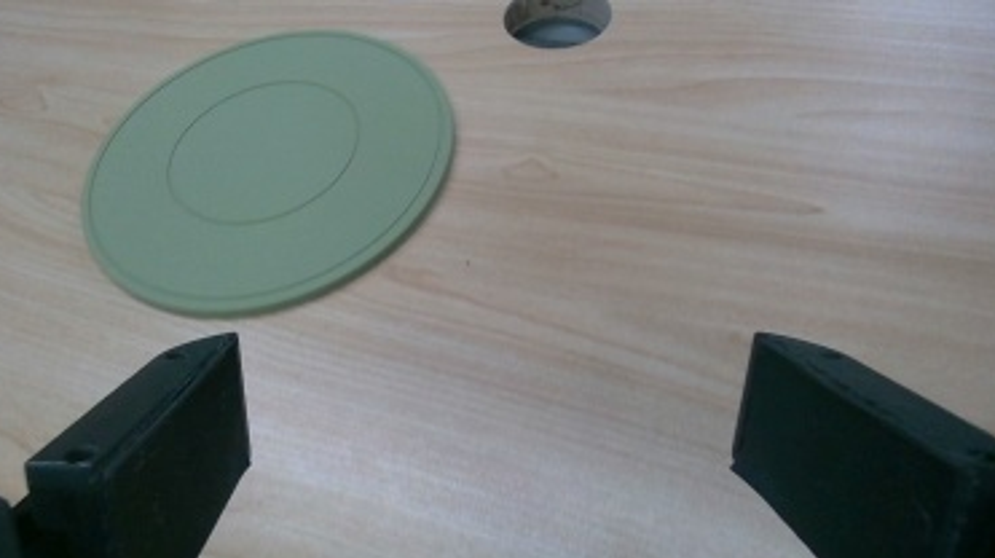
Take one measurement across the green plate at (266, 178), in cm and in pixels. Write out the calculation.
True size ≈ 16.0 cm
Opposite edges: (86, 234), (450, 113)
Size in the image = √((450 - 86)² + (234 - 113)²) = 384 px
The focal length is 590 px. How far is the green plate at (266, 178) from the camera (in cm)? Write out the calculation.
Distance = focal length · true size / size in the image = 590 · 16.0 / 384 = 24.6 cm
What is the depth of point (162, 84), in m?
0.283
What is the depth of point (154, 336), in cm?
21.1
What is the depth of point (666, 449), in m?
0.168
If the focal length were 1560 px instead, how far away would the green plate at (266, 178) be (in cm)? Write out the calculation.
Distance = focal length · true size / size in the image = 1560 · 16.0 / 384 = 65.0 cm
